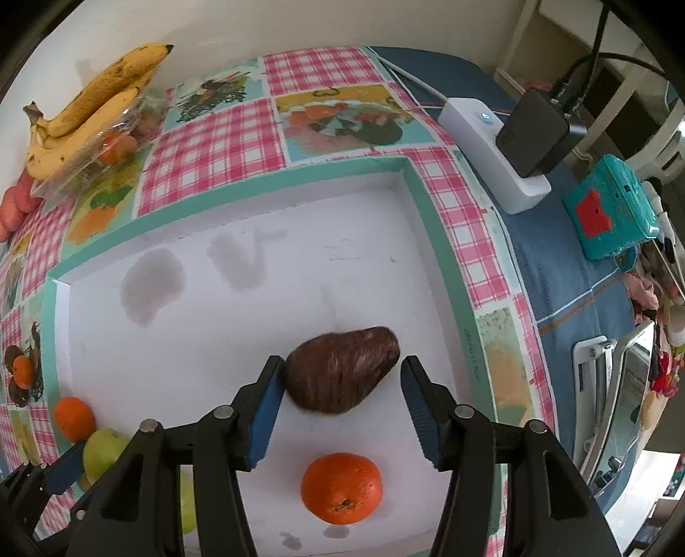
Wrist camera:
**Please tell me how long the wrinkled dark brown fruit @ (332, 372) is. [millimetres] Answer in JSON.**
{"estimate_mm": 49}

